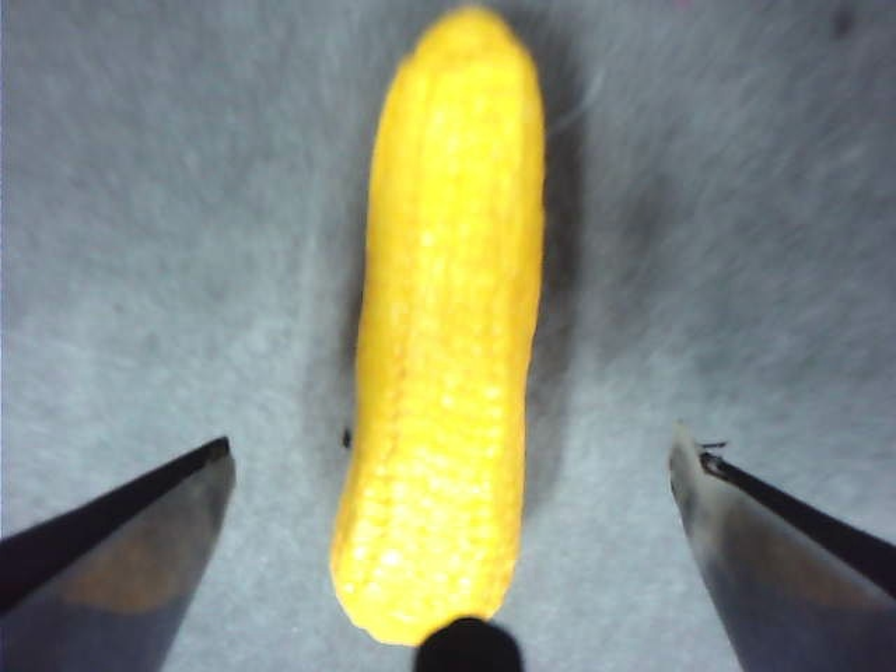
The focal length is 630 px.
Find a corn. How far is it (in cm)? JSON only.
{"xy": [441, 350], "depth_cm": 12.8}
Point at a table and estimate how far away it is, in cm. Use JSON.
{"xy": [140, 280], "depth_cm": 16.8}
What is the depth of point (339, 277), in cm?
16.2
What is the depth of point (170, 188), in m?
0.163
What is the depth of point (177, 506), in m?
0.105
